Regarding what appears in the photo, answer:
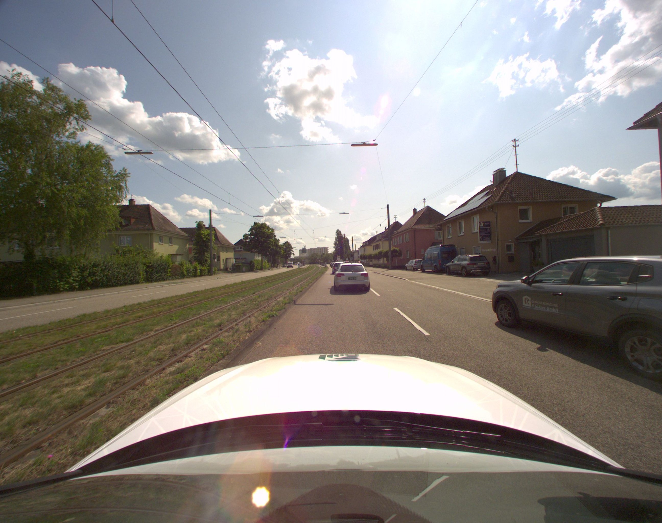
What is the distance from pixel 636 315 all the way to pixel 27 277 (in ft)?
91.7

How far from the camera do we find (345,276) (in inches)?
464

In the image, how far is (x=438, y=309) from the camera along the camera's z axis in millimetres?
7609

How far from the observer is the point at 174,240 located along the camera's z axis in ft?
124

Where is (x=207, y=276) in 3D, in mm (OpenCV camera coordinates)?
(-19297, 2517, 37314)

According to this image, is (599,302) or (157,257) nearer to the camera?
(599,302)

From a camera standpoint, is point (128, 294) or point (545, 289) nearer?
point (545, 289)

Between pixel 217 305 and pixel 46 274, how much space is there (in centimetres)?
1772

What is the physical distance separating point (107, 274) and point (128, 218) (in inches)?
637

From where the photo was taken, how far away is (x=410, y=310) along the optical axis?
761 centimetres

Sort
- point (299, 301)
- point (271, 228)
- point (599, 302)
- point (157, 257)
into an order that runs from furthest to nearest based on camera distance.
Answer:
1. point (271, 228)
2. point (157, 257)
3. point (299, 301)
4. point (599, 302)

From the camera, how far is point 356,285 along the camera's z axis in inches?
458

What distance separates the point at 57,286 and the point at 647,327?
28082 mm

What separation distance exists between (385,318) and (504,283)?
292 cm

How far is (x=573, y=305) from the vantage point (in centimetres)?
412

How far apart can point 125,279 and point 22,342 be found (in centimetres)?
2255

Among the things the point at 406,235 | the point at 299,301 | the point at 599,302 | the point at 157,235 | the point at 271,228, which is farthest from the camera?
the point at 271,228

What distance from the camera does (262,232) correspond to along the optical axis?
59.8 metres

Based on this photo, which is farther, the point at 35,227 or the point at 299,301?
the point at 35,227

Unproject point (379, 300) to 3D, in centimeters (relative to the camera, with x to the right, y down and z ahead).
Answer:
(171, 154, 961)

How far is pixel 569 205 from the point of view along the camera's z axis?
1987cm

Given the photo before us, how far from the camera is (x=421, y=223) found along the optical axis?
4211 centimetres

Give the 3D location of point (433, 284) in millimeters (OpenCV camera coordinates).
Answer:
(6147, 1499, 15584)
